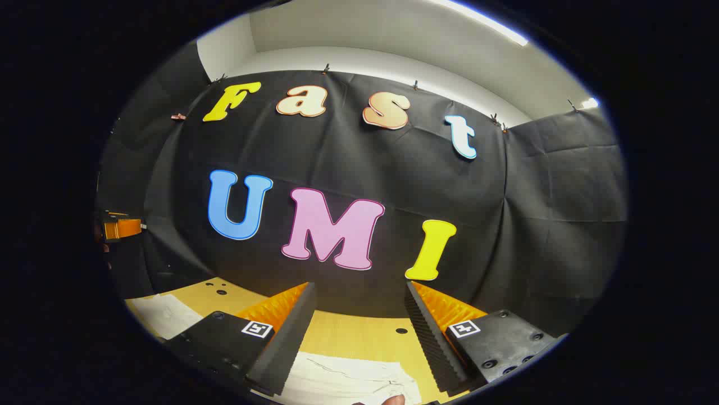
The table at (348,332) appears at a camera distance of 23.0 inches.
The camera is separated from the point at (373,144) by 27.8 inches.
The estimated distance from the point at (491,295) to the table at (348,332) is 30.3 inches.
